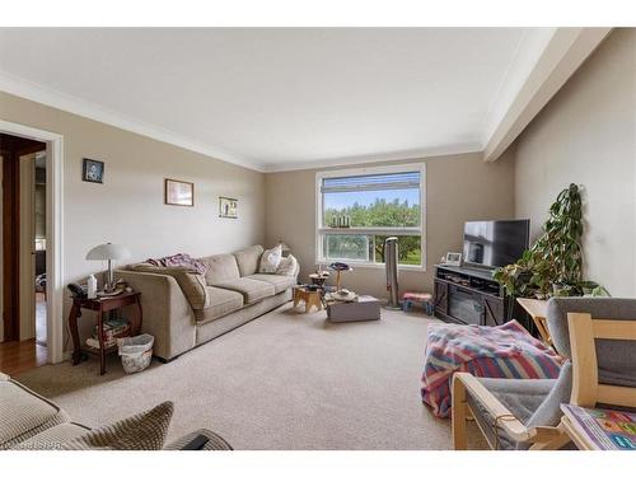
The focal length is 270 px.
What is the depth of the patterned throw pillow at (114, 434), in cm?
62.1
